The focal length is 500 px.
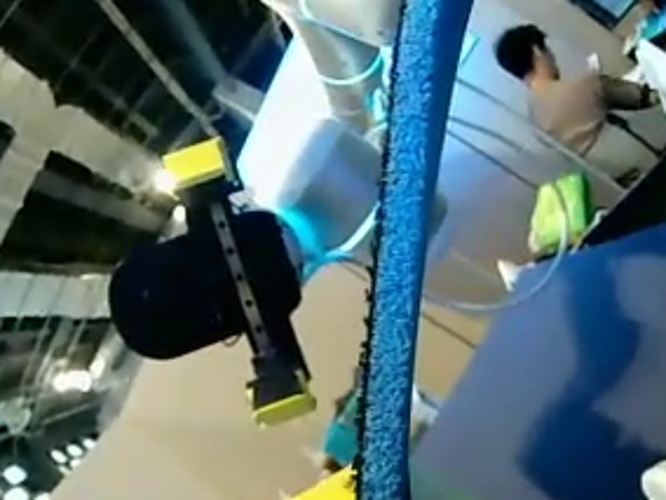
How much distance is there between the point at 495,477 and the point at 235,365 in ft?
6.741

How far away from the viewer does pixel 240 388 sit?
2477mm

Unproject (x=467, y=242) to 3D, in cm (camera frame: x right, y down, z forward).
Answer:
(61.1, -3.4, 220.1)

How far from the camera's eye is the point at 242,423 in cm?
247.7

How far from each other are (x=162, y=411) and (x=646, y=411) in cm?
261.1

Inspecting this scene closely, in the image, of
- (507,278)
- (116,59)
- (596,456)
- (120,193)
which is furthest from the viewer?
(120,193)

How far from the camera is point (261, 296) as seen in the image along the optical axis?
0.268 metres

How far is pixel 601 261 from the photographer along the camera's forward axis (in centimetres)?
66.0

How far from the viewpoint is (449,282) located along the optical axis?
7.333 feet

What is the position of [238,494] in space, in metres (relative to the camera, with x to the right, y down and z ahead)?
(-0.554, 1.334, 2.480)

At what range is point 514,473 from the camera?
21.03 inches

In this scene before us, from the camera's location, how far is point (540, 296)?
2.779 feet

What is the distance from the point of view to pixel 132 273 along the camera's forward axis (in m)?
0.280

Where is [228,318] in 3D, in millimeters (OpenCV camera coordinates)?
(-61, 39, 283)

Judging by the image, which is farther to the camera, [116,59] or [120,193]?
[120,193]

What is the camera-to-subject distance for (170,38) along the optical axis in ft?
16.927

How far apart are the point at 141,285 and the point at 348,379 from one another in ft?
7.198

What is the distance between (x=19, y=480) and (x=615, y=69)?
763.0 cm

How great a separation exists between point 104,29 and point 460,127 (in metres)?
4.036

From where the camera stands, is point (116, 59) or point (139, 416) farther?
point (116, 59)

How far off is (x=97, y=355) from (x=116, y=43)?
14.087 ft

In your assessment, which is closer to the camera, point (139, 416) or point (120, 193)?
point (139, 416)

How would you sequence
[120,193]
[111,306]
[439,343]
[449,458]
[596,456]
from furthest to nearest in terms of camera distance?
[120,193], [439,343], [449,458], [596,456], [111,306]
